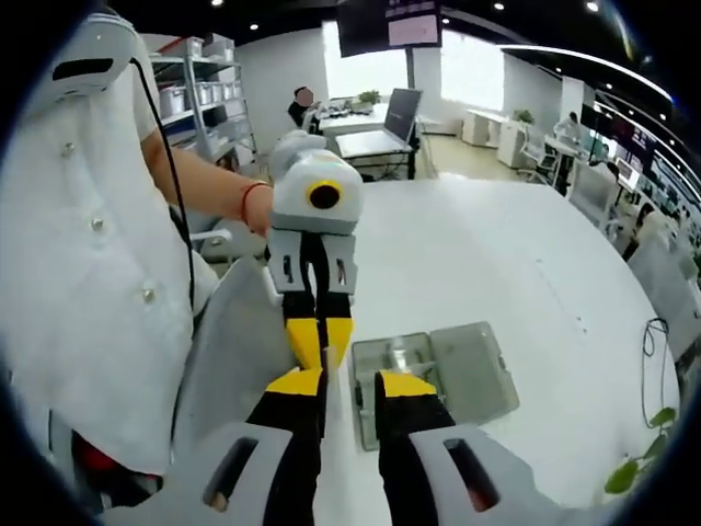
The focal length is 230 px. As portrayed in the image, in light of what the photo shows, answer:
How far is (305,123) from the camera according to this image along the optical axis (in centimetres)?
194.4

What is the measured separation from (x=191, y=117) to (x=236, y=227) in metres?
1.395

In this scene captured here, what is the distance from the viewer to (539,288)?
40.5 cm

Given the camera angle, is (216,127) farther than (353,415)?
Yes

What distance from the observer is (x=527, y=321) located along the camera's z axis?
0.354m

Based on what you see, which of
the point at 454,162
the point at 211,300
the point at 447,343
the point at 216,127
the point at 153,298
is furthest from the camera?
the point at 454,162

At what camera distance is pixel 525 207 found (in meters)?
0.653

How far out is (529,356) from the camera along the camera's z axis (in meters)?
0.303

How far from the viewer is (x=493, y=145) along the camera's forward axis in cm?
354.4

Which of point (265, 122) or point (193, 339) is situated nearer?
point (193, 339)

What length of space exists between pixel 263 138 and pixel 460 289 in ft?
14.962

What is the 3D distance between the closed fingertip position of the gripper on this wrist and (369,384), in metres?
0.225

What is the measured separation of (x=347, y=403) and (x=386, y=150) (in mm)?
794

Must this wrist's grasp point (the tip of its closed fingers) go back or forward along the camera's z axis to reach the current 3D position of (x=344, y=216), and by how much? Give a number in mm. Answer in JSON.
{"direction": "forward", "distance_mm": 64}

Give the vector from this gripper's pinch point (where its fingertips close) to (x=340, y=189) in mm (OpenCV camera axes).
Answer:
(-13, -121, 40)

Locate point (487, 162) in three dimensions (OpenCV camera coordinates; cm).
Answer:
(221.7, -171.3, 301.5)

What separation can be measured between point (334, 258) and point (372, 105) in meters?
3.253

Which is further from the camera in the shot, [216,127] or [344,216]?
[216,127]

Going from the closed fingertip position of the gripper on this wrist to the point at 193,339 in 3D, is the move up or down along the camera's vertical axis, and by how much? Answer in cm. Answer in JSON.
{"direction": "down", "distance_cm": 2.6}

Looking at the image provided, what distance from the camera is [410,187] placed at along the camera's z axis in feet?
2.483

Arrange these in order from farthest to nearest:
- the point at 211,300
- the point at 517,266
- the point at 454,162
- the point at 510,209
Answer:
the point at 454,162, the point at 510,209, the point at 517,266, the point at 211,300

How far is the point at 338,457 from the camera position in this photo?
9.42 inches

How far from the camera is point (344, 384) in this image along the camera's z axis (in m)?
0.323

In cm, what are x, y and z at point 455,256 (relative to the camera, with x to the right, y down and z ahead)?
(24.0, -2.6, 50.0)

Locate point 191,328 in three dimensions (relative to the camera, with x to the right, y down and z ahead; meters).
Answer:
(-0.185, 0.069, 0.214)

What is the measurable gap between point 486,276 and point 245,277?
18.68 inches

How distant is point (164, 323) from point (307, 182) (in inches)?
7.48
